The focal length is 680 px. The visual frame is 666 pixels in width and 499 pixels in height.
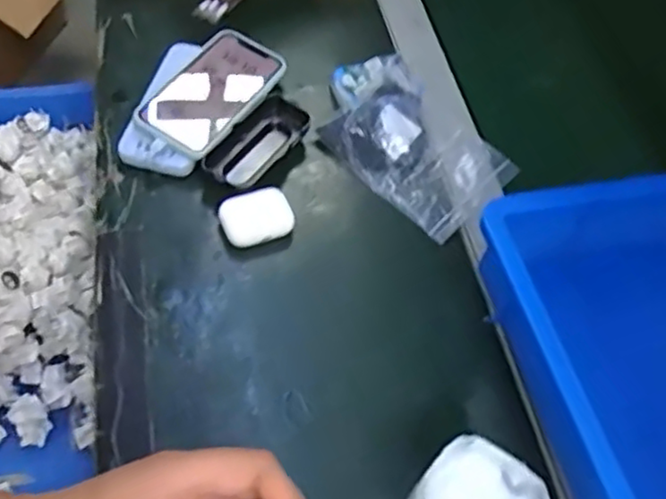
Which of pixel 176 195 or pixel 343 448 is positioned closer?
pixel 343 448

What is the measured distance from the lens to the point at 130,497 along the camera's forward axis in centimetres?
29.4

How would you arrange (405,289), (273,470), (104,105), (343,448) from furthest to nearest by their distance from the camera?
(104,105)
(405,289)
(343,448)
(273,470)

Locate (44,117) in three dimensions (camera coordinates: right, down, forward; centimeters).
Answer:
(-38.9, -17.8, 87.0)

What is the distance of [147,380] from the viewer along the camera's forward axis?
484 mm

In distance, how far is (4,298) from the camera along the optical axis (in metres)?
0.697

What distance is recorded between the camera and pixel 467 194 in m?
0.617

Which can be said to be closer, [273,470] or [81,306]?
[273,470]

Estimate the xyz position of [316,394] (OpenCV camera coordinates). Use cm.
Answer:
(-1.3, 10.8, 51.0)

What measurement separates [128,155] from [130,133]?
0.020 meters

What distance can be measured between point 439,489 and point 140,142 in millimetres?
371

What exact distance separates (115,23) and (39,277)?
288 millimetres

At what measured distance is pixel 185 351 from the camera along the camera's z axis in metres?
0.505

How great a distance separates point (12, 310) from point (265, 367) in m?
0.345

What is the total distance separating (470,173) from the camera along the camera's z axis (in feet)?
2.059

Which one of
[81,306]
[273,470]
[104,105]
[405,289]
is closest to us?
[273,470]

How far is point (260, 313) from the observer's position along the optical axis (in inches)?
20.86

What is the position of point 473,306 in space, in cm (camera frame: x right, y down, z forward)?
(11.4, 4.6, 57.4)

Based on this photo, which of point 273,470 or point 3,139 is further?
point 3,139

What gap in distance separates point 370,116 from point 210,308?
0.242 m

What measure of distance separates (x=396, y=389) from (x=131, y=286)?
0.720 ft

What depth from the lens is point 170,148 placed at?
579 mm

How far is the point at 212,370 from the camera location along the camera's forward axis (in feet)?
1.645
